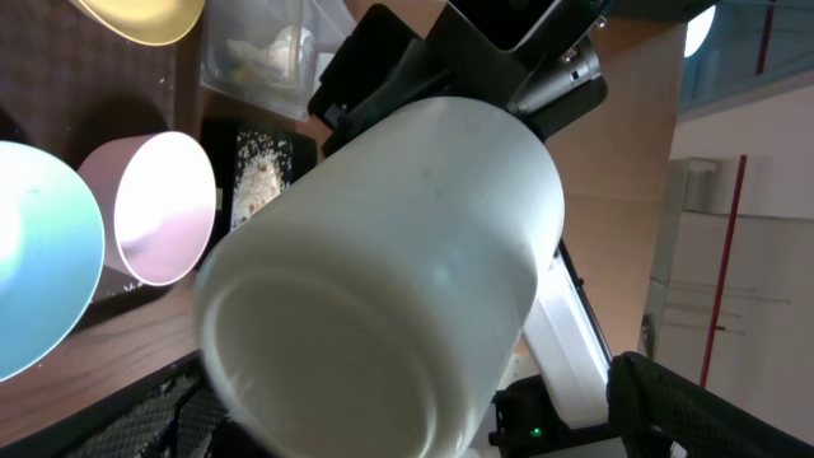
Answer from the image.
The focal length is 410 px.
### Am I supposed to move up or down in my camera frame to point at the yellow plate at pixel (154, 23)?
The answer is up.

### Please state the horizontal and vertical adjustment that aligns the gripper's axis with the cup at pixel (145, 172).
In the end effector's frame, pointing the fingers straight at the cup at pixel (145, 172) calls for a shift of 21.6 centimeters left and 3.3 centimeters down.

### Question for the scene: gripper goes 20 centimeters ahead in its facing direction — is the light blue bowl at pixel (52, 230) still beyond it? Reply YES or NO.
NO

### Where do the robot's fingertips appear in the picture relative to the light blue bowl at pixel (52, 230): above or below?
The robot's fingertips appear below the light blue bowl at pixel (52, 230) in the picture.

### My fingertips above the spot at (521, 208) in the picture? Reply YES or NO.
NO.

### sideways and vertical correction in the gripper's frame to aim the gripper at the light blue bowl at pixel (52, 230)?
The in-plane displacement from the gripper axis to the light blue bowl at pixel (52, 230) amounts to 21.5 centimeters left and 3.7 centimeters down.

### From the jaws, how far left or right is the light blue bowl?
Around 21.5 centimeters left.

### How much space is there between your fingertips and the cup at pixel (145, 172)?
The fingertips are 33.1 centimeters from the cup at pixel (145, 172).

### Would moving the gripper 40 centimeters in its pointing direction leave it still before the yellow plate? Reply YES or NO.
NO

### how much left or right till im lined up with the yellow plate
About 20.8 centimeters left.

